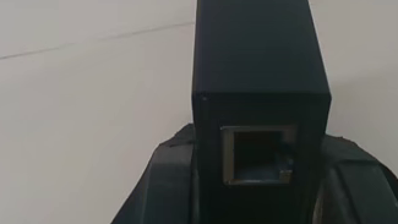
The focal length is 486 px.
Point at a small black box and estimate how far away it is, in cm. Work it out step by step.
Location: (258, 52)
Edges: (193, 112), (329, 112)
Size in pixels = 329 − 193 = 136 px
Actual size ≈ 2.0 cm
Depth = focal length × actual size / size in pixels = 486 × 2.0 / 136 = 7.1 cm
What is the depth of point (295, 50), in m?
0.077
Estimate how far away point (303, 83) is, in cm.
7.2
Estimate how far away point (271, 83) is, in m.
0.072
